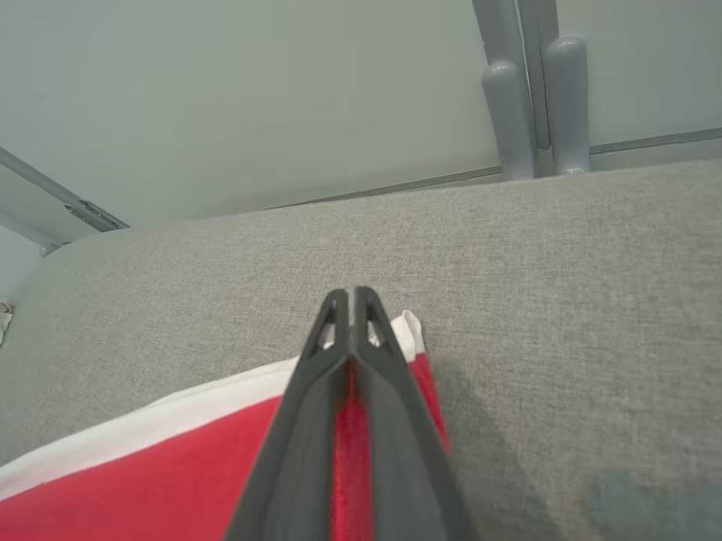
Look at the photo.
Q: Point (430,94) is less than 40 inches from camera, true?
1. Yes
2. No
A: 1. Yes
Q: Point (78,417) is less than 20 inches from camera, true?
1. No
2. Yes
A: 2. Yes
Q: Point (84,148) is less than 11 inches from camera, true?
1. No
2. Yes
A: 1. No
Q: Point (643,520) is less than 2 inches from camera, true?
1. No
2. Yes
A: 1. No
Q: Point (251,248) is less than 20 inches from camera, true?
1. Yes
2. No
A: 1. Yes
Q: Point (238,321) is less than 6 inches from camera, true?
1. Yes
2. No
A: 2. No
